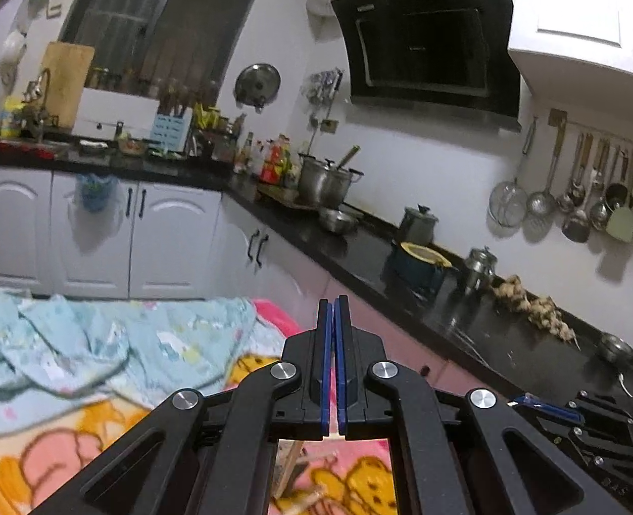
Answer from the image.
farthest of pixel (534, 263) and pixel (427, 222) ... pixel (427, 222)
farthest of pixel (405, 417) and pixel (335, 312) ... pixel (335, 312)
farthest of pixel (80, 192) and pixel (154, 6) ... pixel (154, 6)
